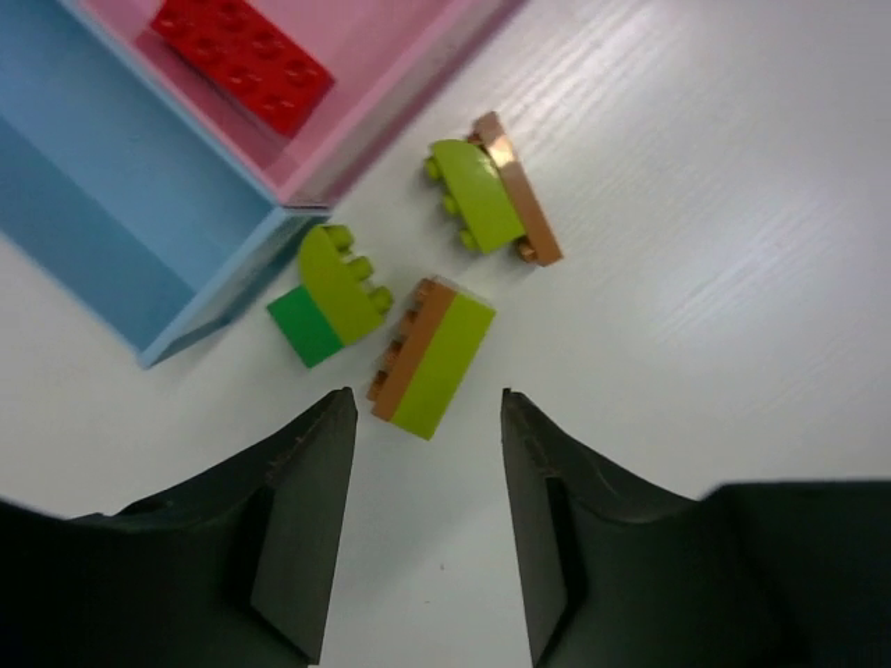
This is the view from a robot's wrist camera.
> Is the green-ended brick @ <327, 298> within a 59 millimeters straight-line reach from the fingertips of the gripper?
no
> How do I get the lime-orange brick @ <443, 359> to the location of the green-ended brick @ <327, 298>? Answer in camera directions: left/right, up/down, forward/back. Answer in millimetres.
47 millimeters left, 25 millimeters up, 6 millimeters back
